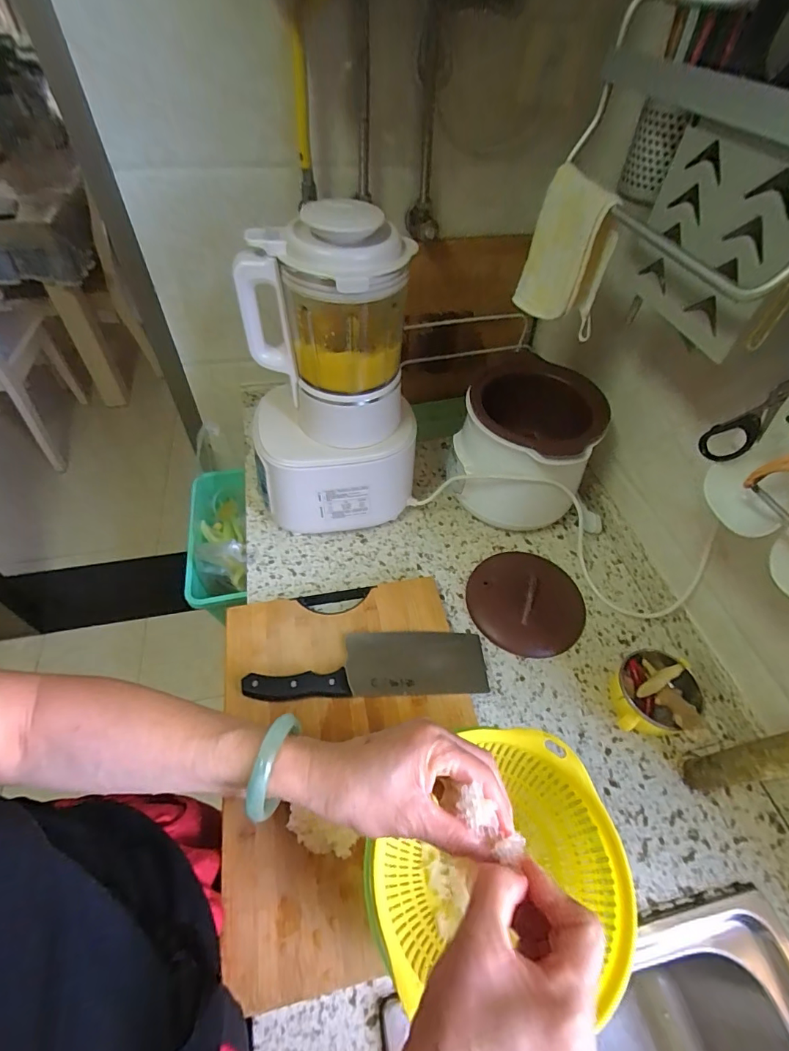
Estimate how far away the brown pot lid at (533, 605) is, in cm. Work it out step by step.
Opposite edges: (466, 606), (585, 607)
Physical span ≈ 17.5 cm
Span in the image = √((585 − 466)² + (607 − 606)²) = 119 px
Focal length ≈ 450 px
Distance = focal length × physical span ÷ span in the image = 450 × 17.5 ÷ 119 = 66.2 cm
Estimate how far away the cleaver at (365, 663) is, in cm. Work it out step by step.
Opposite edges: (241, 680), (487, 669)
Physical span ≈ 31.1 cm
Span in the image = √((487 − 241)² + (680 − 669)²) = 246 px
Distance = focal length × physical span ÷ span in the image = 450 × 31.1 ÷ 246 = 56.9 cm
